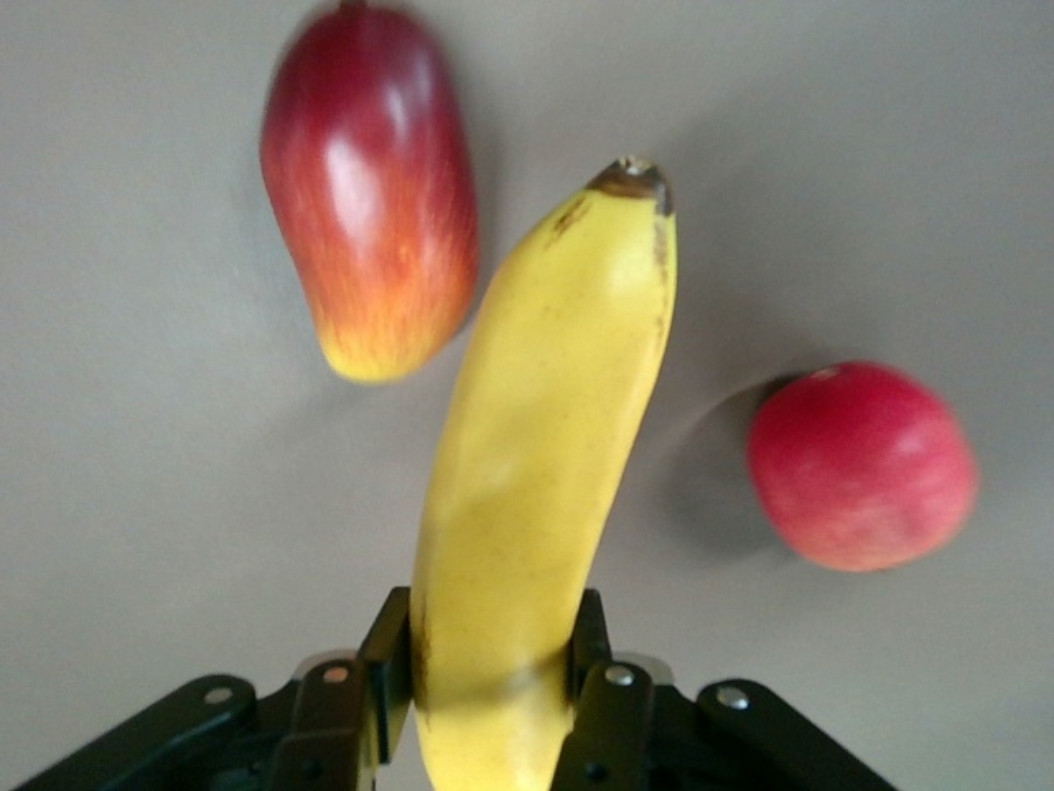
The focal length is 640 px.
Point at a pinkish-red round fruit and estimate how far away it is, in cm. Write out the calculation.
Position in the image: (862, 468)
Endpoints: (766, 511), (957, 421)
Span in pixels = √((957 − 766)² + (511 − 421)²) = 211 px
Physical span ≈ 7.6 cm
Depth = focal length × physical span / span in pixels = 640 × 7.6 / 211 = 23.1 cm
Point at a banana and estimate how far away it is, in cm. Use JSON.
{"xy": [544, 445], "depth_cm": 12.0}
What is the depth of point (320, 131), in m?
0.186
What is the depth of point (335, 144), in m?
0.187
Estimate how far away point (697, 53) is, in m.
0.235
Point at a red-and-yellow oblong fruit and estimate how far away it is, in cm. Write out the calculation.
Position in the image: (371, 191)
Endpoints: (273, 210), (471, 168)
Span in pixels = √((471 − 273)² + (210 − 168)²) = 202 px
Physical span ≈ 6.5 cm
Depth = focal length × physical span / span in pixels = 640 × 6.5 / 202 = 20.6 cm
